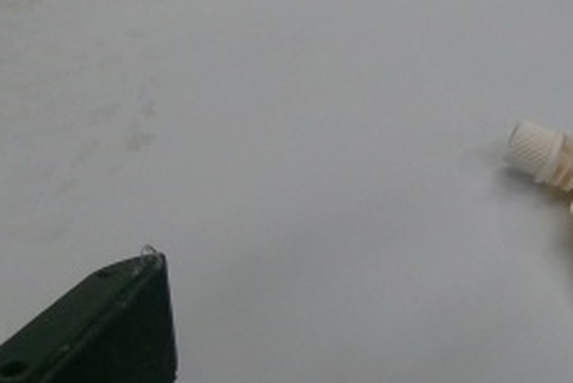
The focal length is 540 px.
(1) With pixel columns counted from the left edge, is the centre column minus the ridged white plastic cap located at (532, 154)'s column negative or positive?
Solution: negative
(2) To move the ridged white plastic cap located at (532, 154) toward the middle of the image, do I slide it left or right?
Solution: left
